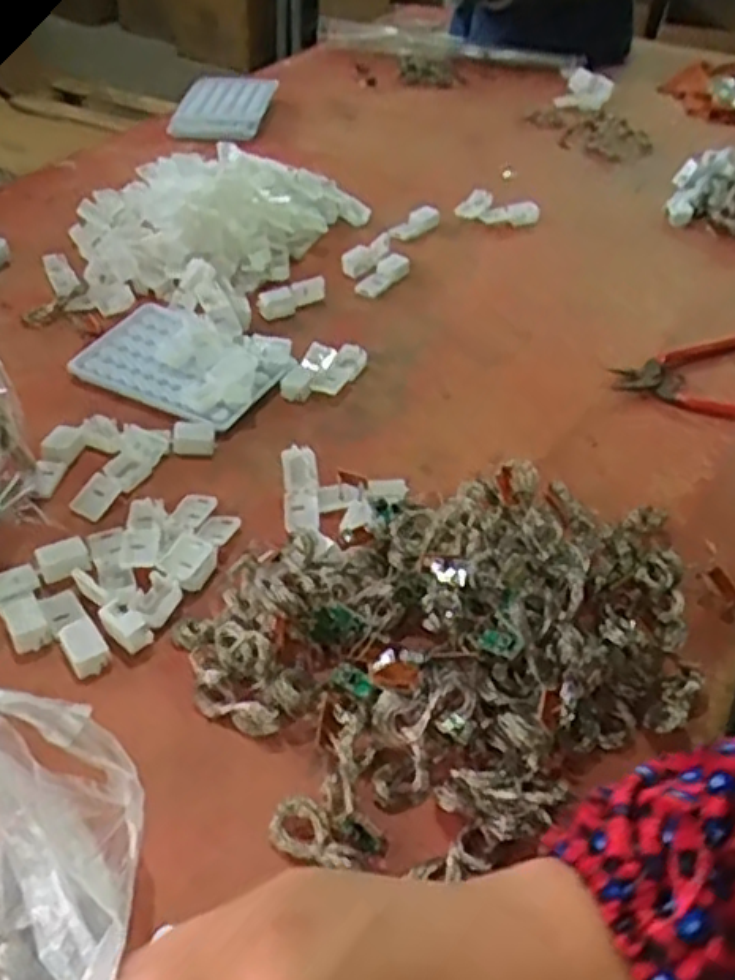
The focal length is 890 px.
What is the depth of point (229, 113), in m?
0.932
